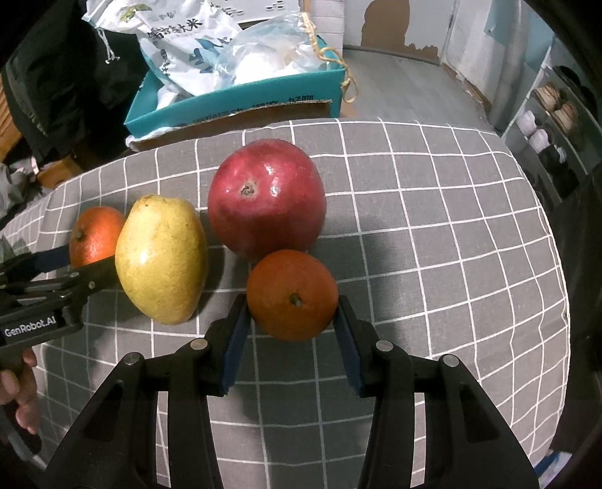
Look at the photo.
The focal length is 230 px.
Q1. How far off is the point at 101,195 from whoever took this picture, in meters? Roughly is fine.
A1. 0.18

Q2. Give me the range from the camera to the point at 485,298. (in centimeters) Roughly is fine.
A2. 13

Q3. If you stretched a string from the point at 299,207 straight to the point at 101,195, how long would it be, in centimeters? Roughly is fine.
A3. 21

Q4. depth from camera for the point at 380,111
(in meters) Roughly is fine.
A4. 0.74

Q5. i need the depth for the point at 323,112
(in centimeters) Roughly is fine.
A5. 33

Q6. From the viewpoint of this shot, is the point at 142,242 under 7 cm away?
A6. No

